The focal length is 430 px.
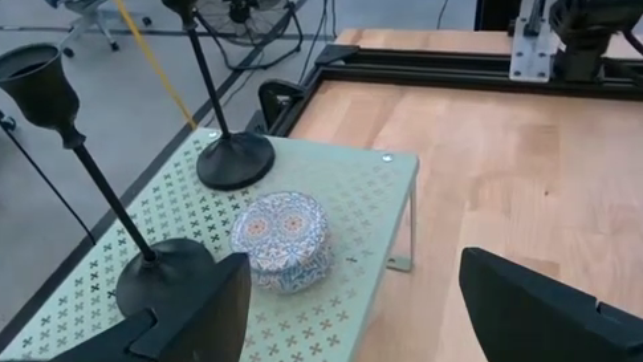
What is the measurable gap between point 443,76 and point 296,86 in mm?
219

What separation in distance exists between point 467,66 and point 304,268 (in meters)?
0.513

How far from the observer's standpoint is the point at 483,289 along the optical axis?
9.5cm

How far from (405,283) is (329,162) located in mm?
151

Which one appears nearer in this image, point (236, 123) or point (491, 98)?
point (491, 98)

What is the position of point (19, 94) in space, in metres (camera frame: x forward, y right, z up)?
(0.177, -0.127, 0.036)

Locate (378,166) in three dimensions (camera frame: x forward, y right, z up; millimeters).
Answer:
(346, 45, 12)

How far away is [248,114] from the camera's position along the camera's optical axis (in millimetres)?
2217

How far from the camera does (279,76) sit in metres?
2.448

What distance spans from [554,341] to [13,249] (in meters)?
2.150

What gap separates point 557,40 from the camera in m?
0.647

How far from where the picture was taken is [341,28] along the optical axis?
273.6 cm

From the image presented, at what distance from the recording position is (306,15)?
2.954 meters

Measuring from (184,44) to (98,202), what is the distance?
146.2 cm

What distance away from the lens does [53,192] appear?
198.6 centimetres

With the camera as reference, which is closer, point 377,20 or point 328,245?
point 328,245

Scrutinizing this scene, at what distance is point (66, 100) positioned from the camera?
0.189m

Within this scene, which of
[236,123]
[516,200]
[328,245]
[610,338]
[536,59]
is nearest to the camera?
[610,338]

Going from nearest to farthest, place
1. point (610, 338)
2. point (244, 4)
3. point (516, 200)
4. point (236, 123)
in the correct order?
point (610, 338)
point (516, 200)
point (236, 123)
point (244, 4)

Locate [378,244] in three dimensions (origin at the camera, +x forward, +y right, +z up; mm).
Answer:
(290, 38, -43)

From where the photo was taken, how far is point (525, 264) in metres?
0.416

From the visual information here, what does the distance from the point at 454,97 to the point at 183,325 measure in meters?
0.614

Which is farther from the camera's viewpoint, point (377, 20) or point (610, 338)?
point (377, 20)
